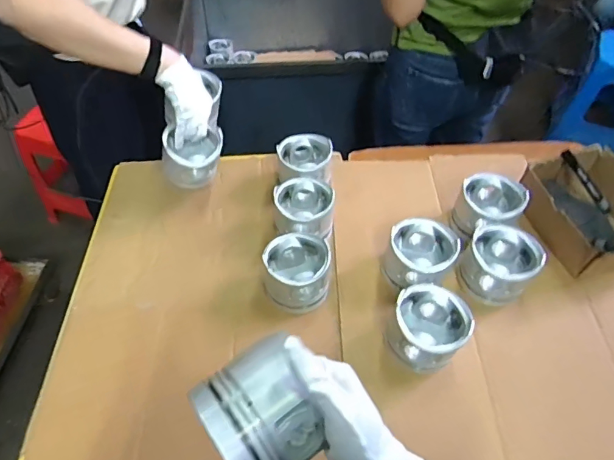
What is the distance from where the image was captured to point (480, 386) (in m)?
0.66

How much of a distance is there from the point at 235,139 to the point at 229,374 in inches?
44.46

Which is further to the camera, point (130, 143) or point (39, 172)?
point (39, 172)

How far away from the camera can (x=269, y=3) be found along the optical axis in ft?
6.10

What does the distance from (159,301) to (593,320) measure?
26.86 inches

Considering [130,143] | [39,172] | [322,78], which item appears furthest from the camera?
[39,172]

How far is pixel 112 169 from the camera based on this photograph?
93.7 cm

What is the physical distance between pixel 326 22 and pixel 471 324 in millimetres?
1643

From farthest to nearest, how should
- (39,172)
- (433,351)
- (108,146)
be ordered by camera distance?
(39,172), (108,146), (433,351)

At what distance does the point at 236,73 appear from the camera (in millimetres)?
1317

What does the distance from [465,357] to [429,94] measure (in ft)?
2.13

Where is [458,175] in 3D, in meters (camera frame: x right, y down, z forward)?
(0.300, -0.108, 0.917)

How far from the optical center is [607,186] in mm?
823

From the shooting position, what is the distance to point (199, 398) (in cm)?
34.6

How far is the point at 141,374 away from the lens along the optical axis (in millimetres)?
648

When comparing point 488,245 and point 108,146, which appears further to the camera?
point 108,146

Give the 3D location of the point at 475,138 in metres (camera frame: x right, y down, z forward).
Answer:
(0.471, -0.258, 1.296)

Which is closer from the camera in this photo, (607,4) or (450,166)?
(450,166)

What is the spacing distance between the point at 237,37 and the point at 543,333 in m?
1.70

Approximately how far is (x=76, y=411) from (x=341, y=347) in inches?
15.15

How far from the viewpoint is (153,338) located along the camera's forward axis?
2.249ft

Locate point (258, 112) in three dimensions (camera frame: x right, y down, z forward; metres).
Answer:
(-0.148, -0.358, 1.372)

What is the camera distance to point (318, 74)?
1.31m
